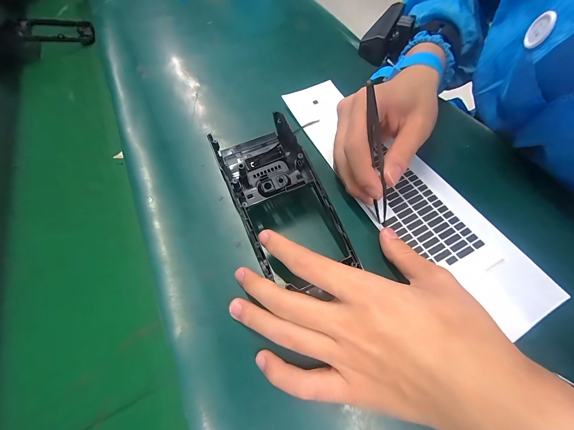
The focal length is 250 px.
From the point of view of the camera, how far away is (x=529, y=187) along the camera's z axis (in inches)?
9.18

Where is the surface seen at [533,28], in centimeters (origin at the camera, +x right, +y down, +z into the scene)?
(16.7, -12.7, 16.8)

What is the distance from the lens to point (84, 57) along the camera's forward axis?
412 mm

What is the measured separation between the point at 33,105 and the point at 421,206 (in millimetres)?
534

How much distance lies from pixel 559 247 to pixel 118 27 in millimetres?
664

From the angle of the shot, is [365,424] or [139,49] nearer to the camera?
[365,424]

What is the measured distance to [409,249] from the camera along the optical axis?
0.611ft

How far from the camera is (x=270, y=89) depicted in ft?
1.041

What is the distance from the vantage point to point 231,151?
0.264m

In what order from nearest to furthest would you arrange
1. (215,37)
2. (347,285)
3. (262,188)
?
1. (347,285)
2. (262,188)
3. (215,37)

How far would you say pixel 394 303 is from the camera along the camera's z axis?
0.141m

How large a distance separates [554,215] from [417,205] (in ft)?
0.375

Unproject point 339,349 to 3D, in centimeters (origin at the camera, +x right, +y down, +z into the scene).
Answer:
(3.2, 8.2, 15.0)

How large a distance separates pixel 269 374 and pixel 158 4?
0.642 metres

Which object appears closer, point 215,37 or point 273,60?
point 273,60

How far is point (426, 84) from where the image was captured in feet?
0.733

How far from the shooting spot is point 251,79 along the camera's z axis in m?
0.340

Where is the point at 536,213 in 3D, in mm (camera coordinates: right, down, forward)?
(221, -1, 220)

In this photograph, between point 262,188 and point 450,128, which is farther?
point 450,128

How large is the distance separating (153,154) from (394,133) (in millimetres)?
248

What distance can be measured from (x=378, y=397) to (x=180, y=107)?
14.00 inches

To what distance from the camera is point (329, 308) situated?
0.157m

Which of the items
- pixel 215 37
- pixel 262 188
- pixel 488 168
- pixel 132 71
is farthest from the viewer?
pixel 215 37
